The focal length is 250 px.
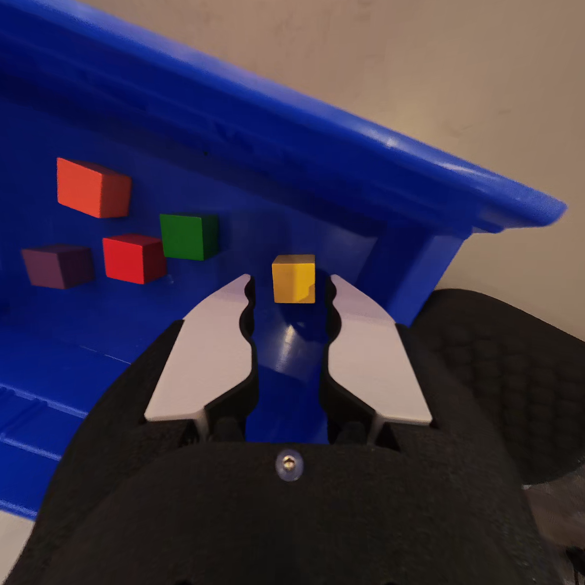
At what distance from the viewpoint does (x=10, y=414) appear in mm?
157

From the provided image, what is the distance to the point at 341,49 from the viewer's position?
0.127 meters

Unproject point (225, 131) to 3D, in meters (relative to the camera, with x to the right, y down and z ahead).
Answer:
(-0.024, -0.057, 0.087)

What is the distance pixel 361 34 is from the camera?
0.124 metres

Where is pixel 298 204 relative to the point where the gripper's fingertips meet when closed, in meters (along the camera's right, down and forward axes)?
(0.005, -0.047, 0.010)

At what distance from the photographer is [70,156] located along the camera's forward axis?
0.517 feet

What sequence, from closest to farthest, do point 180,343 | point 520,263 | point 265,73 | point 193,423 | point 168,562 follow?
point 168,562
point 193,423
point 180,343
point 265,73
point 520,263

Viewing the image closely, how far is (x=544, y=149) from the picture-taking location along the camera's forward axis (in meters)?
0.133

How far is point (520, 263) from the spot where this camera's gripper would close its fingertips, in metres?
0.145

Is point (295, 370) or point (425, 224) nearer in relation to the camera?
point (425, 224)

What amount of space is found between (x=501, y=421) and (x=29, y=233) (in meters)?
0.367

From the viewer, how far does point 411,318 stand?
4.82 inches

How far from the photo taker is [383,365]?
0.076 metres

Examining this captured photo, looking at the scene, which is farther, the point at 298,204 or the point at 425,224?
the point at 298,204

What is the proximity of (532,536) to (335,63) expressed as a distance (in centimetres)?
18.7

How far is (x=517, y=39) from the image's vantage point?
0.119 m

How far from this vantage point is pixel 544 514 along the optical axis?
49.35 inches

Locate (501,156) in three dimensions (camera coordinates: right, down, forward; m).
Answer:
(0.116, -0.075, 0.136)

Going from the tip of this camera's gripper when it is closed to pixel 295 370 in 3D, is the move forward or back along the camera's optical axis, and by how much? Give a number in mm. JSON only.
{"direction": "forward", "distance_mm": 55}

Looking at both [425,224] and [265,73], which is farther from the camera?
[265,73]

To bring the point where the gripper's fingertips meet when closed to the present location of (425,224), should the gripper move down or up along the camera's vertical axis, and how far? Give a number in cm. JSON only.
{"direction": "up", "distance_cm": 2.2}

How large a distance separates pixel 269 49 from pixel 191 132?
70 millimetres

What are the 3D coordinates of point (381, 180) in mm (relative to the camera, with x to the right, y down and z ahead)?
(27, -34, 74)

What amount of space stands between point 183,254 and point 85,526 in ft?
0.409

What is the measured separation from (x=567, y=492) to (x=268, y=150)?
2.024 meters

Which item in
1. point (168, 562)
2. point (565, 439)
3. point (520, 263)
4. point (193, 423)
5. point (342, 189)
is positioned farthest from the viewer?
point (565, 439)

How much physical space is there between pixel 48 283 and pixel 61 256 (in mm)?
23
